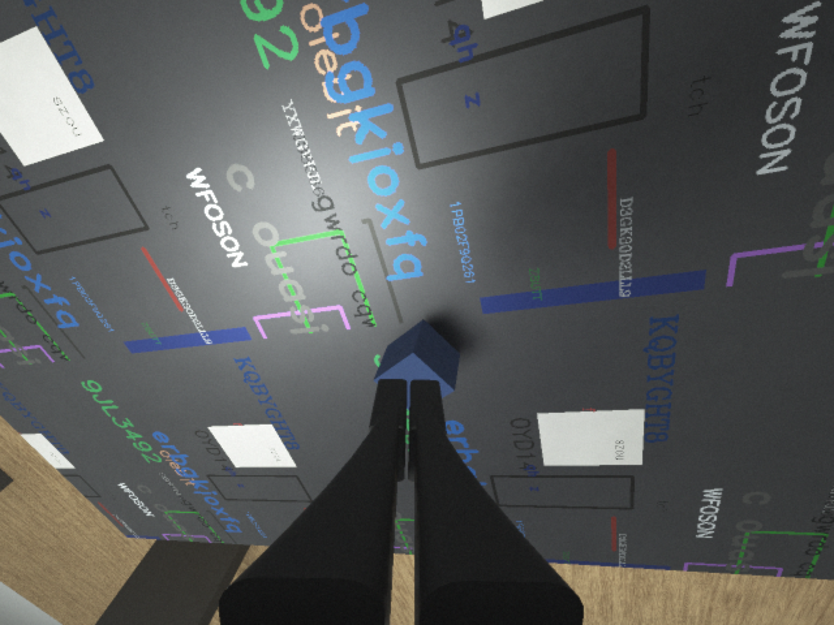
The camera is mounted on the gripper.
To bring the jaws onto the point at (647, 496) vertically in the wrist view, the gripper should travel 128 mm down.
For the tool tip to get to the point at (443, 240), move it 18 mm to the right, 53 mm up and 76 mm forward.
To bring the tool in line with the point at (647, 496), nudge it right.
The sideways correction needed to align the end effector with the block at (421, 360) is 6 mm to the right.
